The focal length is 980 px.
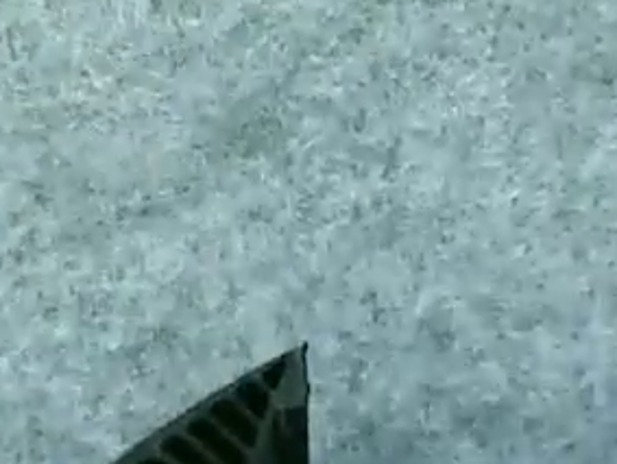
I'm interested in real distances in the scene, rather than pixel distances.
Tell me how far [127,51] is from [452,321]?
60 mm

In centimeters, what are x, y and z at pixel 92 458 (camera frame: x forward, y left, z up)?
(14.1, 3.0, -3.2)

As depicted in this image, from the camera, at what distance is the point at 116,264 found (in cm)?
14.1

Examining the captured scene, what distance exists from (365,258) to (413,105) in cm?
2.2

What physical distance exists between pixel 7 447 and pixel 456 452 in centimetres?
6.4

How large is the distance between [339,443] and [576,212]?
0.044 meters

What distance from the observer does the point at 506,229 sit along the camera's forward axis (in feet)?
0.426

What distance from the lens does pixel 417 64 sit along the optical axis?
0.133 metres

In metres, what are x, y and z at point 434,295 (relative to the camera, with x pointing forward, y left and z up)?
(0.132, -0.017, -0.009)

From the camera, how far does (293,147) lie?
0.137 meters

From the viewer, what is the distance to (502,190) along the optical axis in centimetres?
13.0

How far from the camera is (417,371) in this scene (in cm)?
13.2

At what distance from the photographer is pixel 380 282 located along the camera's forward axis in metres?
0.133

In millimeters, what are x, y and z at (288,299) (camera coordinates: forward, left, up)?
(136, 3, -9)

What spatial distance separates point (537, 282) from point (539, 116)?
2.2 centimetres

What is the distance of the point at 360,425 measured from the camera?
13.3cm

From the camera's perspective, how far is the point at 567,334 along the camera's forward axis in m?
0.127
